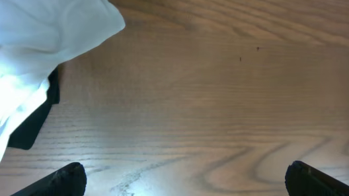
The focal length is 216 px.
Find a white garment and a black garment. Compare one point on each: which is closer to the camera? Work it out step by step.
White garment: at (27, 44), depth ≈ 12.1 cm
Black garment: at (35, 119), depth ≈ 21.0 cm
Comparison: 12.1 < 21.0
Closer: white garment
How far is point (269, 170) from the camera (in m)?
0.374
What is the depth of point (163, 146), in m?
0.299
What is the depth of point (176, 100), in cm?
30.2
